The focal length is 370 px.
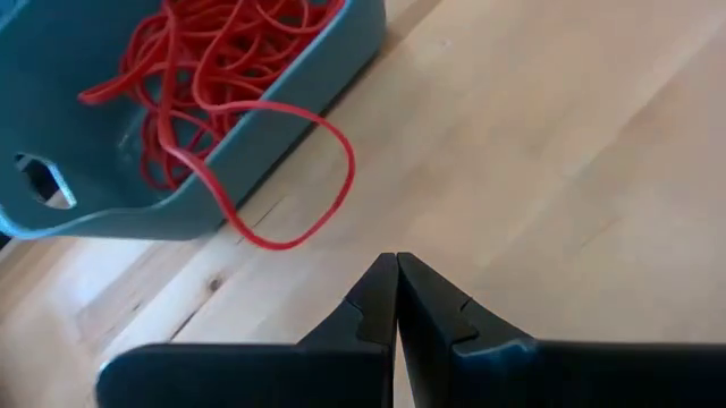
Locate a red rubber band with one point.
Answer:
(297,170)

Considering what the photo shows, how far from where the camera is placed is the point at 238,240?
0.495ft

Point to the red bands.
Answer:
(217, 68)

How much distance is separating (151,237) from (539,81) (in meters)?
0.15

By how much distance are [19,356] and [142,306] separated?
0.233 ft

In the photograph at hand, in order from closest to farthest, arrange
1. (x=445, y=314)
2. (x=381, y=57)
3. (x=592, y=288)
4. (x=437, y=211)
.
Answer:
(x=445, y=314)
(x=592, y=288)
(x=437, y=211)
(x=381, y=57)

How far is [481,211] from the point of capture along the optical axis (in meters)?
0.12

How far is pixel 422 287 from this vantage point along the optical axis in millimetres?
82

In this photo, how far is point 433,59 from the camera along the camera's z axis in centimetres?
14.7

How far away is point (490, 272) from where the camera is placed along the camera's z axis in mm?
119

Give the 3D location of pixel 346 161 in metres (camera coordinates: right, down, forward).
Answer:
(-0.007, -0.018, 0.146)

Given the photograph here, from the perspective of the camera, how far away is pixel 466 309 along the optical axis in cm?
7.0

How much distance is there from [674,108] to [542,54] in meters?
0.04

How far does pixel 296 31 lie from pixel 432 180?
7.9 cm

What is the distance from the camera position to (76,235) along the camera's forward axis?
0.11 meters

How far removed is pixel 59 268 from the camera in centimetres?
17.7

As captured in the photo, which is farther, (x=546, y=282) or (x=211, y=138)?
(x=211, y=138)

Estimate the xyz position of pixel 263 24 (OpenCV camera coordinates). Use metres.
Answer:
(-0.041, -0.074, 0.147)
